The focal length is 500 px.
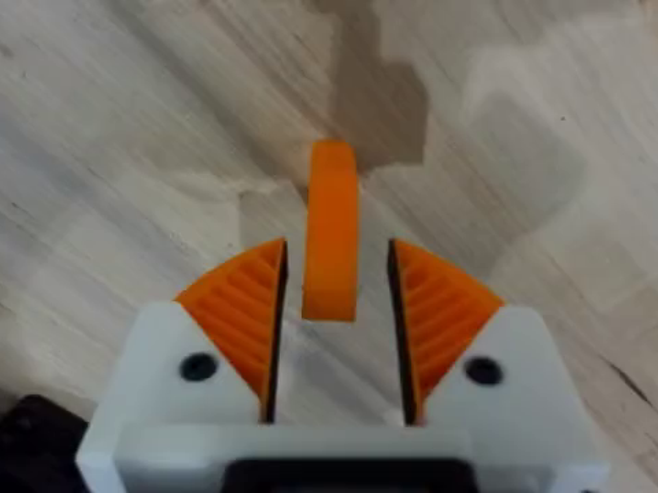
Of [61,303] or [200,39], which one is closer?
[200,39]

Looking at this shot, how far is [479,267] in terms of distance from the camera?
275 mm

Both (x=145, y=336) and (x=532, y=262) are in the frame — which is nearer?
(x=145, y=336)

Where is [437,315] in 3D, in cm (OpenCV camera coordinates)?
(3.6, 2.3, 16.4)

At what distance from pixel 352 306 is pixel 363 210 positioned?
0.261ft

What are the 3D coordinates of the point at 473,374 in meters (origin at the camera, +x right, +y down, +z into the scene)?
(0.041, 0.036, 0.142)

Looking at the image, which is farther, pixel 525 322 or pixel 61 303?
pixel 61 303

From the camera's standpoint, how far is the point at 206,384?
137 millimetres

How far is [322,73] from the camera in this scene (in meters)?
0.225

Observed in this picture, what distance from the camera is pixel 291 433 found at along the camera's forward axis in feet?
0.376

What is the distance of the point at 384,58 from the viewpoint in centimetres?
22.2

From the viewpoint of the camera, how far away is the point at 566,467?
0.117 meters

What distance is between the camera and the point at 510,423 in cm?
12.6

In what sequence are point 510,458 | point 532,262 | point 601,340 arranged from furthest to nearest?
point 601,340 → point 532,262 → point 510,458

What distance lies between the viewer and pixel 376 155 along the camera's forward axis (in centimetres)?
24.4

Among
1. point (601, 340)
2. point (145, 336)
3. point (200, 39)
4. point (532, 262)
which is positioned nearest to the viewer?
point (145, 336)

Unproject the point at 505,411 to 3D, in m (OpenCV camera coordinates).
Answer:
(0.045, 0.043, 0.130)

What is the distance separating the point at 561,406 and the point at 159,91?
202 millimetres

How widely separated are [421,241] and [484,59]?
0.095m

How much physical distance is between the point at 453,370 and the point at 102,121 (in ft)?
0.631

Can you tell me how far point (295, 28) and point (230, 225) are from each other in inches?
4.00

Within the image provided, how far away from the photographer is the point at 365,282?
279mm

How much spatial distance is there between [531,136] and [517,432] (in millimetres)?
161
